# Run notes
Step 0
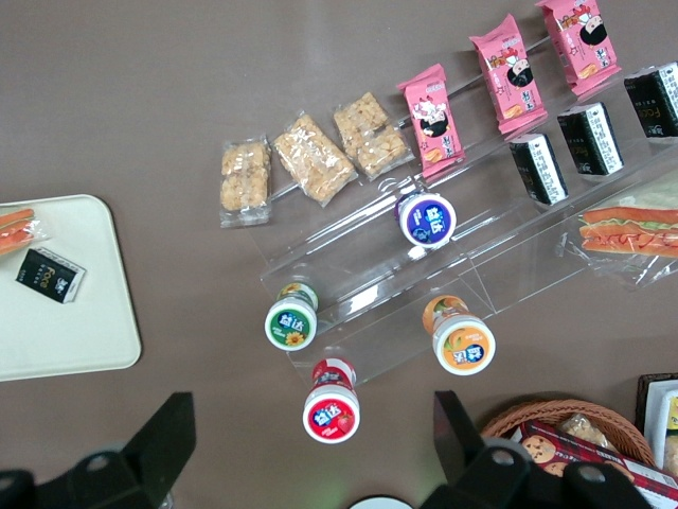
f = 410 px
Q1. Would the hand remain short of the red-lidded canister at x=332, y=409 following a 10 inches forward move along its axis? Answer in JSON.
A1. {"result": false}

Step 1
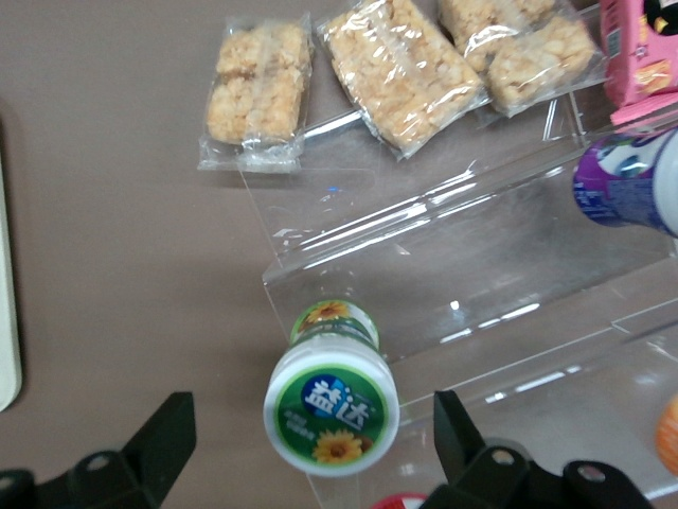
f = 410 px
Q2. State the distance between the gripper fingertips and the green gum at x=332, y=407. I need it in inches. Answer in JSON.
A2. {"result_in": 0.4}

